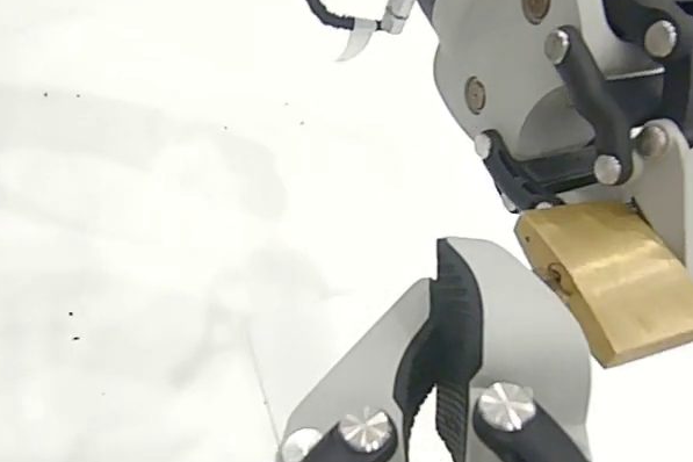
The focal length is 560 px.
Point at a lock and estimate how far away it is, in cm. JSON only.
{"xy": [622, 283], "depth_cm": 13.5}
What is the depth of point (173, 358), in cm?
34.1
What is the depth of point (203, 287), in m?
0.37
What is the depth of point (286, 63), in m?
0.51
